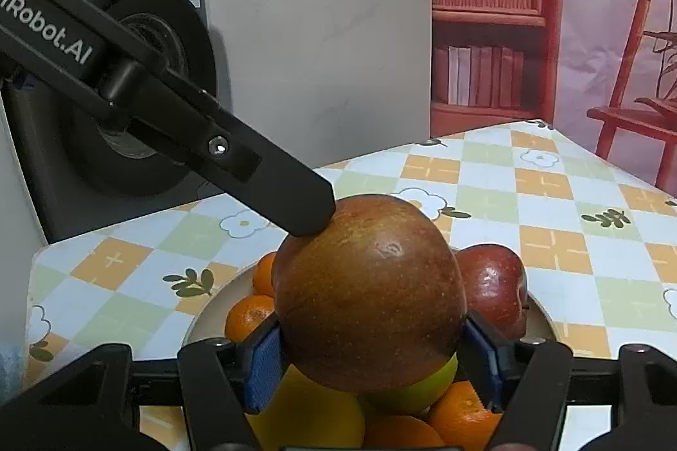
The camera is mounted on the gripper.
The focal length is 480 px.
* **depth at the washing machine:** 845 mm.
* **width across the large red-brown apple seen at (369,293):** 49 mm.
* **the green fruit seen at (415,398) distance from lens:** 185 mm.
